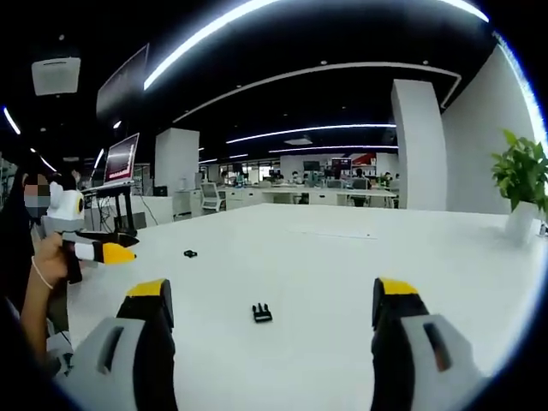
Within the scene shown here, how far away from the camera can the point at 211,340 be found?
0.138m

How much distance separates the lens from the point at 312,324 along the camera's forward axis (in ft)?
0.547

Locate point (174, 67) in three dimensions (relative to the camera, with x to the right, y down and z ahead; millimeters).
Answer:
(-1685, -2335, 2031)

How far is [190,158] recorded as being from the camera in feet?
15.619

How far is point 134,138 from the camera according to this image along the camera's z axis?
66.2 cm

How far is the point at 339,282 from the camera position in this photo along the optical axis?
0.824 feet

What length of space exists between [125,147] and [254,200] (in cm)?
243.5

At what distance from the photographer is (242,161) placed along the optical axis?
208.64 inches

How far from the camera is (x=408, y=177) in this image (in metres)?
2.132

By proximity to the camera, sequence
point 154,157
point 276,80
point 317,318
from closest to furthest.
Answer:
point 317,318 < point 276,80 < point 154,157

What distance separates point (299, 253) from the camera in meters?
0.383

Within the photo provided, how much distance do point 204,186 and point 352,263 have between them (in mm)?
3545

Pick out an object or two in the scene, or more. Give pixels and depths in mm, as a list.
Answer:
- wall screen (121, 159): 673 mm

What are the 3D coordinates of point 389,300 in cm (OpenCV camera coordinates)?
(5.9, 4.9, 6.9)

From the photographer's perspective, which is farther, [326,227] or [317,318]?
[326,227]

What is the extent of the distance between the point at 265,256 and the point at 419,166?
9.327 feet

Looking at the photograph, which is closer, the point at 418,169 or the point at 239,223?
the point at 239,223

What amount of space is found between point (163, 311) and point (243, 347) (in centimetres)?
10.8
